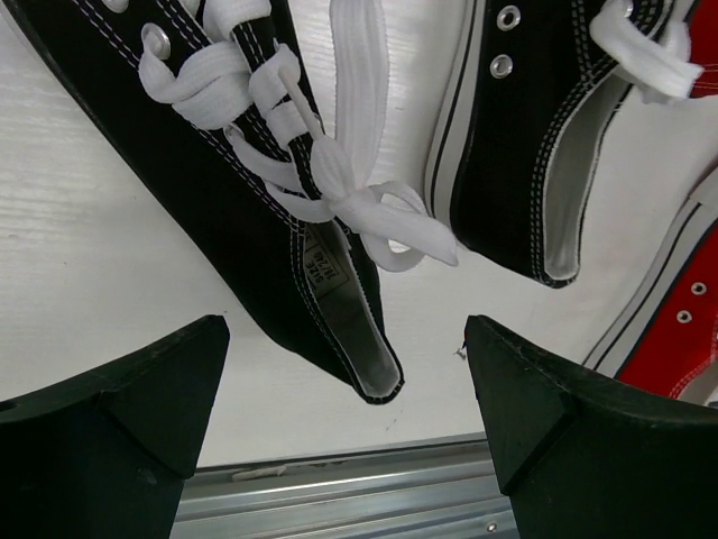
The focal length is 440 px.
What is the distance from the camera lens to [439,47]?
0.663ft

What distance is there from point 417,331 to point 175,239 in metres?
0.147

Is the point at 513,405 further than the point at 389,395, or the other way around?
the point at 389,395

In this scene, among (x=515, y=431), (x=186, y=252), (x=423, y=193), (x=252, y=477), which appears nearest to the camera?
(x=515, y=431)

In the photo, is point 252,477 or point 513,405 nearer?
point 513,405

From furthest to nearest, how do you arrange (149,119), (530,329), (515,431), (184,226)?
(530,329) → (184,226) → (149,119) → (515,431)

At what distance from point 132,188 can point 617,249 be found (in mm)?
299

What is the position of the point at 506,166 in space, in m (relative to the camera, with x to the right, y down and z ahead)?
(0.061, -0.046, 0.184)

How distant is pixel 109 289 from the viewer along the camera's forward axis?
7.68 inches

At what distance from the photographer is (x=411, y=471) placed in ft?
1.056

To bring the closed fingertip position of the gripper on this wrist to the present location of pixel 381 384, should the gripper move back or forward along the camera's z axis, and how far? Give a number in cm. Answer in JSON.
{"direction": "forward", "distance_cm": 2.5}

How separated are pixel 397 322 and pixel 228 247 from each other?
0.415 feet

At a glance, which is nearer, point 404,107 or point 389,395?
point 389,395

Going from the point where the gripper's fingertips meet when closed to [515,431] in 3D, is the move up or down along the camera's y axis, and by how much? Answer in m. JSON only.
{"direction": "down", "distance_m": 0.021}

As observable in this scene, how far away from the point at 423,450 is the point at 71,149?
28.0cm

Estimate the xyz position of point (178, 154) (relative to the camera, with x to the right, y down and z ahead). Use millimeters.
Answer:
(-60, -40, 143)

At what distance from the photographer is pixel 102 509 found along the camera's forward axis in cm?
8.1

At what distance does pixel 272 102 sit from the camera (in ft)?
0.371

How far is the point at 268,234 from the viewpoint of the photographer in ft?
0.496

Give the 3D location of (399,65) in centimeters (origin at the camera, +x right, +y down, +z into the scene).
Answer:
(1.7, -9.6, 19.9)

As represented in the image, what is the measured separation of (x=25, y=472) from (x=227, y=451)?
8.24 inches

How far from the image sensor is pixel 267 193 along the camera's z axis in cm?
14.1

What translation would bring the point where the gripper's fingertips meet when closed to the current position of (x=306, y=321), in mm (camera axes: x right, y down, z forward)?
(-15, 1, 20)

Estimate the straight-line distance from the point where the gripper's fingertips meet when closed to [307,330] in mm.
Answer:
28

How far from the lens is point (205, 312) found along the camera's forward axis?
21.6 cm

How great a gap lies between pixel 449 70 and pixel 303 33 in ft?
0.235

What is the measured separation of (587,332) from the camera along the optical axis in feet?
1.077
